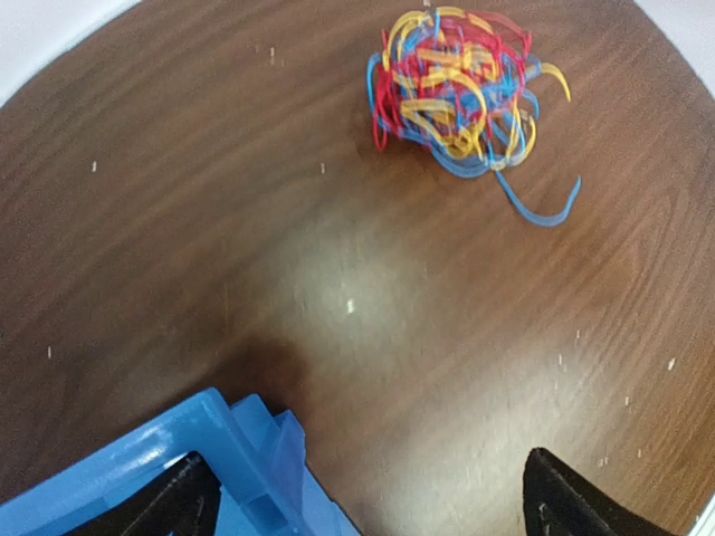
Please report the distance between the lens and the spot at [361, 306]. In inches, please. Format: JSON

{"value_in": 8.1}

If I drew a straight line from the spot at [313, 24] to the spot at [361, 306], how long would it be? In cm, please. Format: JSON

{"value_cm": 20.7}

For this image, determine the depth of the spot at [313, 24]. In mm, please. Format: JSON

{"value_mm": 231}

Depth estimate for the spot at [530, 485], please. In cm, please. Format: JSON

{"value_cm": 8.5}

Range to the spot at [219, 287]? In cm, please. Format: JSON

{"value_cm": 19.6}

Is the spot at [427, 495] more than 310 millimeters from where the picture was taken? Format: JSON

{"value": false}

